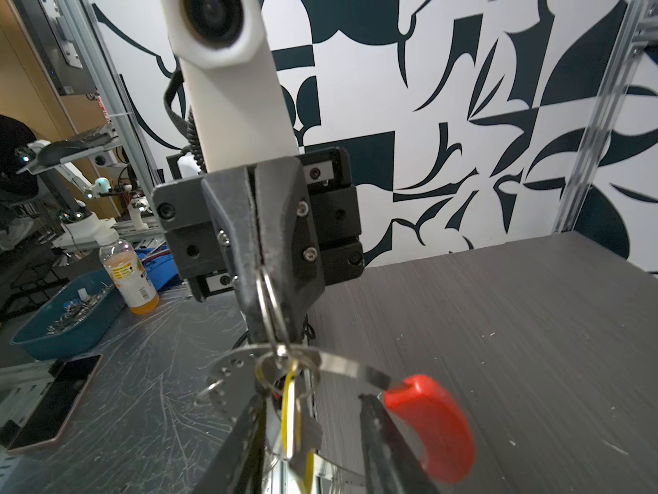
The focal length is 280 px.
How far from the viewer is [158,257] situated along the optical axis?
2.734ft

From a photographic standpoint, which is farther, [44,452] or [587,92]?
[587,92]

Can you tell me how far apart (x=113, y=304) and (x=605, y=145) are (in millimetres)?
1208

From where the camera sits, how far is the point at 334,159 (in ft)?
0.504

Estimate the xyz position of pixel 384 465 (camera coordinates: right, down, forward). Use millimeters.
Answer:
(13, 50, 67)

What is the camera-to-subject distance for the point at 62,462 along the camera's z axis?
0.392 metres

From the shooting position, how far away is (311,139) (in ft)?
2.012

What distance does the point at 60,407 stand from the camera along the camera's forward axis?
0.457 m

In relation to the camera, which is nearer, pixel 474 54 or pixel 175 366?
pixel 175 366

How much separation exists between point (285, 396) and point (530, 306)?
2.095ft

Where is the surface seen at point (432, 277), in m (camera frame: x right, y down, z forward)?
(0.240, 0.068, 0.661)

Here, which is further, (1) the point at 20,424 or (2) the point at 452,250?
(2) the point at 452,250

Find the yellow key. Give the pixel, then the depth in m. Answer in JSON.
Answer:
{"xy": [293, 419], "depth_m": 0.071}

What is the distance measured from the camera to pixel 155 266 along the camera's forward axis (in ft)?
2.452

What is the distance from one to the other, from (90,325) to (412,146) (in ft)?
2.614

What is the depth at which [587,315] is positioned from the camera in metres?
0.534

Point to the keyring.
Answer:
[344, 365]

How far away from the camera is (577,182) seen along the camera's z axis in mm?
735

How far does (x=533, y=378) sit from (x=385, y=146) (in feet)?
1.617
